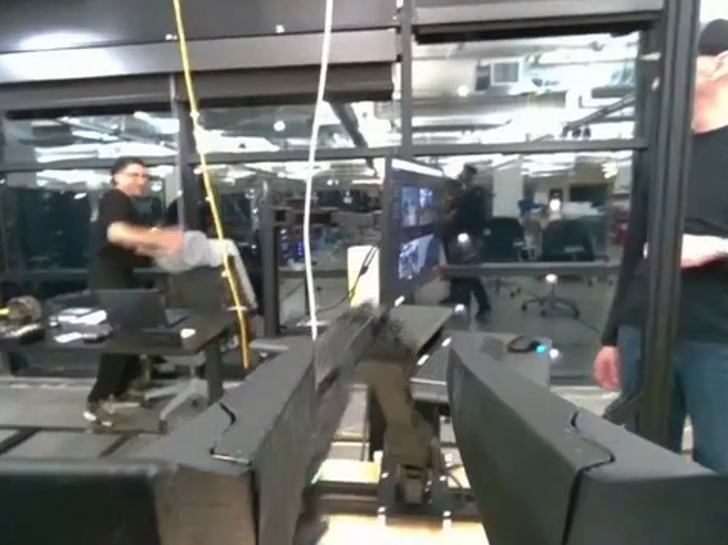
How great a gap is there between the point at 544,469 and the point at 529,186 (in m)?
3.530

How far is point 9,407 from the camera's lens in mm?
3127

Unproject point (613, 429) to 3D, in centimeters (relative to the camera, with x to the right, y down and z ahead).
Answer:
(3.4, 2.1, 6.9)

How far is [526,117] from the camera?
337.0 cm

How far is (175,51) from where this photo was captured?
10.288ft

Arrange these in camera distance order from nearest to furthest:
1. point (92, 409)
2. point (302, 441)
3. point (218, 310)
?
1. point (302, 441)
2. point (218, 310)
3. point (92, 409)

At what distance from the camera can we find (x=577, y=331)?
135.63 inches

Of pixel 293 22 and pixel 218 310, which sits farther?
pixel 293 22

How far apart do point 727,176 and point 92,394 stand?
11.307 feet

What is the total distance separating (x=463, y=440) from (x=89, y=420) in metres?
3.505

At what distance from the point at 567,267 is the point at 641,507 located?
3.618m

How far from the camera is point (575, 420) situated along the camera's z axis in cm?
7.3

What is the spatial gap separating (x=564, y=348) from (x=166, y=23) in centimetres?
340.2

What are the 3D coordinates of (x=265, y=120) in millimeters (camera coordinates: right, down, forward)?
(-682, -1053, 3401)

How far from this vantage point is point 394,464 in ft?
2.835

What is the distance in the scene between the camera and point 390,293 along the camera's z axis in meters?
1.185

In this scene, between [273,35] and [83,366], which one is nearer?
[273,35]

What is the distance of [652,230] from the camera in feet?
2.379

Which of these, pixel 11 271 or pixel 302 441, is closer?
pixel 302 441

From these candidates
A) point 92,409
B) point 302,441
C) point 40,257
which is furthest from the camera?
point 40,257

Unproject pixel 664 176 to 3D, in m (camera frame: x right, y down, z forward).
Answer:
(0.410, -0.131, 0.702)

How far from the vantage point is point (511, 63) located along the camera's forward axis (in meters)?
3.337

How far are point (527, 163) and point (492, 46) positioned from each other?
801mm
